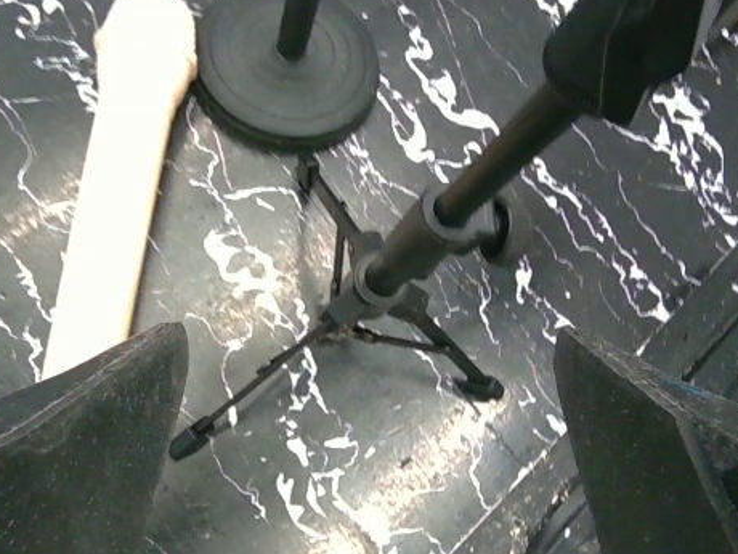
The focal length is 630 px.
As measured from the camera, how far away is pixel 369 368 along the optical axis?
12.98 inches

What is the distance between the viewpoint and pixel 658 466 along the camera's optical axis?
0.10 metres

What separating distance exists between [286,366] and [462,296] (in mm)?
107

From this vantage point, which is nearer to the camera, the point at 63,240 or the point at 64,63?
the point at 63,240

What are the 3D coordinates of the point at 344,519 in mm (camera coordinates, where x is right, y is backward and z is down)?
(-12, -305, 117)

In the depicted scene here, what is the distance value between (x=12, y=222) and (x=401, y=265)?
211 millimetres

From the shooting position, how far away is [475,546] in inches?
12.69

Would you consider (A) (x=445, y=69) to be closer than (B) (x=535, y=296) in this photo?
No

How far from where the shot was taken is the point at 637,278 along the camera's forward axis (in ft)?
1.28

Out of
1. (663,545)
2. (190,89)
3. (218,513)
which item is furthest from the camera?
(190,89)

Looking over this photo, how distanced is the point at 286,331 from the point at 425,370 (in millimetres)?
77

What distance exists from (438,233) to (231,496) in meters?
0.19

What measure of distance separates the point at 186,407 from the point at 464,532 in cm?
15.2

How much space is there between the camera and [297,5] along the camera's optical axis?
30.8 centimetres

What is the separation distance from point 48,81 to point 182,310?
14.3 cm

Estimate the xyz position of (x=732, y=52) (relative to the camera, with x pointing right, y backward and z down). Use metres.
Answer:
(0.282, -0.475, -0.174)

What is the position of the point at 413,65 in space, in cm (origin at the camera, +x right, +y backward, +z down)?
(2.8, -39.3, -13.3)

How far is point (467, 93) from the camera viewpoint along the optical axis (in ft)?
1.30

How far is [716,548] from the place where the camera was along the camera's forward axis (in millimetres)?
80

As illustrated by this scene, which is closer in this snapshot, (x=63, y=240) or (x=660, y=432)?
(x=660, y=432)

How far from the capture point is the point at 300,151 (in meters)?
0.35

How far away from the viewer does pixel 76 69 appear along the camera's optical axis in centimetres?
33.5

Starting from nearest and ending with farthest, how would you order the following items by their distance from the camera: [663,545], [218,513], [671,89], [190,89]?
[663,545]
[218,513]
[190,89]
[671,89]
